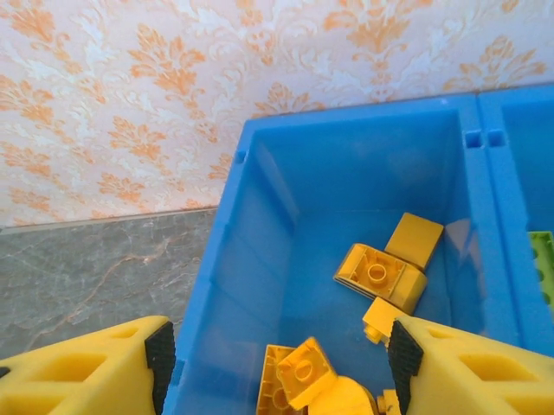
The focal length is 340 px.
If the divider located at [480, 216] were put where the orange bricks located at [381, 275] is and the orange bricks located at [381, 275] where the divider located at [480, 216] is, would the orange bricks located at [381, 275] be moving toward the camera? yes
For which would a laser rangefinder at the camera measure a shorter light flight time: the orange bricks located at [381, 275] or the divider located at [480, 216]? the divider
Suppose someone rolled the orange bricks located at [381, 275] directly at the divider located at [480, 216]. Would it head toward the left or right of the photo? right
Suppose the orange bricks located at [381, 275] and a cup placed at the exact middle of the image trade positions. Which way does the cup travel, right or left? right
For the longest reach from an image edge to the divider located at [480, 216], should the arm enter from the right or left edge? left
